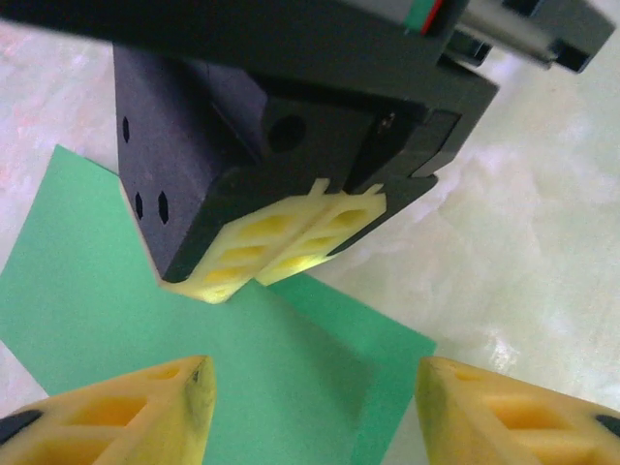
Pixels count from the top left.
From where this photo was taken, how far away is point 20,35? Report lengths in centimeters. Tell me briefly.
=> About 26.8 cm.
From point 583,164, how far is point 523,311? Report lengths in centimeters. Tell me briefly.
=> Straight line: 5.2 cm.
Camera distance of point 176,395? Report lengths in centimeters. Tell me briefly.
=> Looks like 7.1 cm.
Length of the straight line joining point 113,416 and point 176,395? Report lengths in centimeters. Tell me briefly.
=> Roughly 1.4 cm.
Point 346,449 — depth? Report lengths in centimeters. Tell me briefly.
=> The camera is 11.8 cm from point 346,449.
